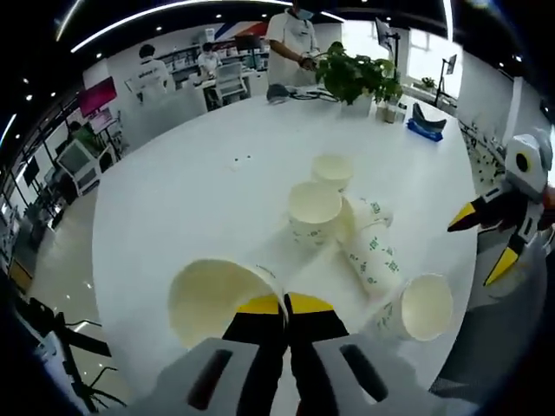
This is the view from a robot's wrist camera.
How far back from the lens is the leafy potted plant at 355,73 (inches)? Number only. 19.5
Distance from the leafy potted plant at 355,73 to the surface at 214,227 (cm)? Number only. 68.2
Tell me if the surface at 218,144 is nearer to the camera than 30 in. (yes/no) yes
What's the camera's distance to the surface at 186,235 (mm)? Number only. 305
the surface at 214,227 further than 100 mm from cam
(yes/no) yes
